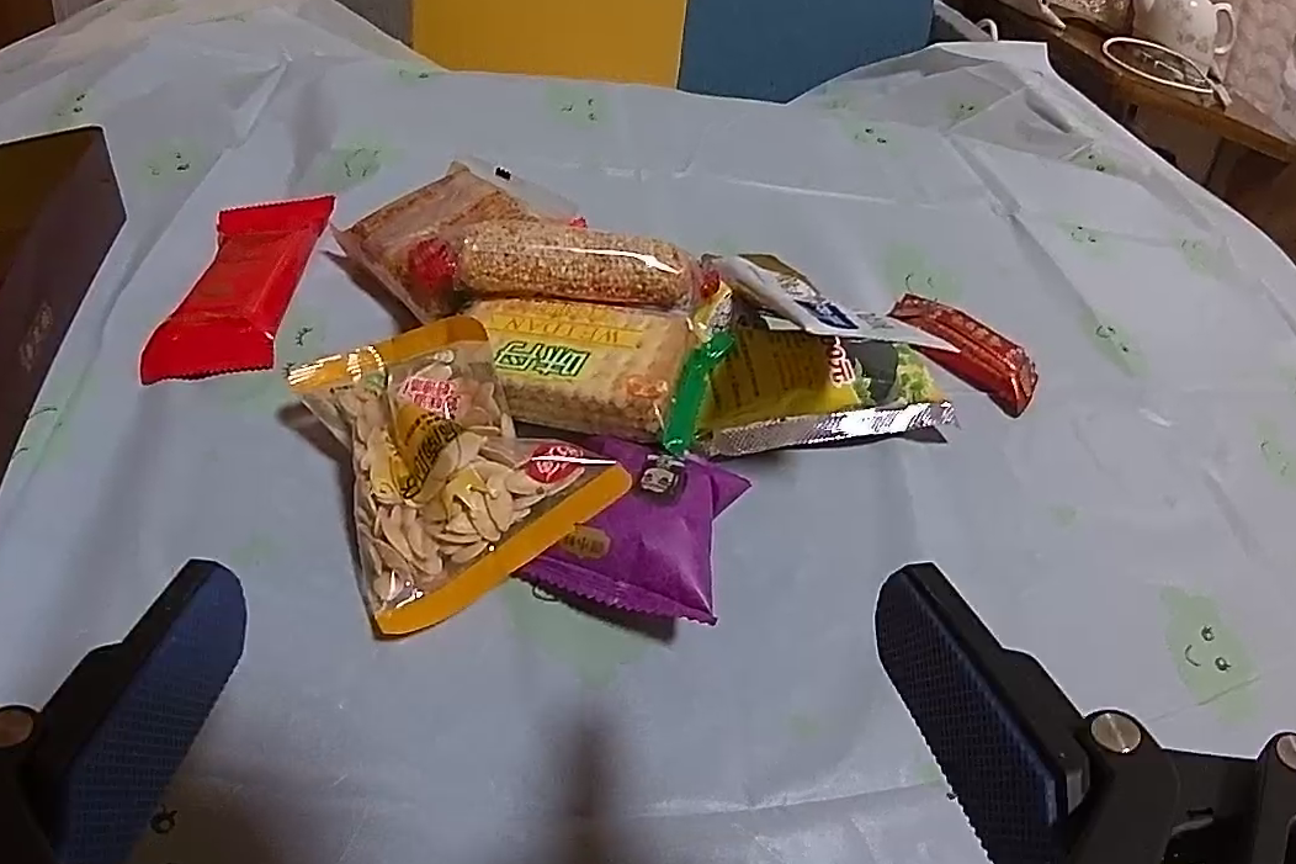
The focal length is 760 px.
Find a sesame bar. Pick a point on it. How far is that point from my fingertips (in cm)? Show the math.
Where the fingertips would meet: pixel (563, 550), depth ≈ 12.9 cm
Sesame bar: pixel (579, 268), depth ≈ 28.3 cm
Ahead = object depth - fingertip depth = 28.3 - 12.9 = 15.4 cm
Right of the fingertips ≈ 0.7 cm
Down from the fingertips ≈ -6.4 cm
Distance = √(ahead² + right² + down²) = √(15.4² + 0.7² + (-6.4)²) = 16.7 cm
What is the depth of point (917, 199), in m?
0.437
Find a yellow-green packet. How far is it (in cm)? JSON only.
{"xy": [813, 388], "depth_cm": 26.1}
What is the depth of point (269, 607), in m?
0.200
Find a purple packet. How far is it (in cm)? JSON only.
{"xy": [641, 530], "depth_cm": 20.4}
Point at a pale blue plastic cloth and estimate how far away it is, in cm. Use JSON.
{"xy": [1121, 419], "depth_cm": 28.8}
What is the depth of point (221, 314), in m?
0.279
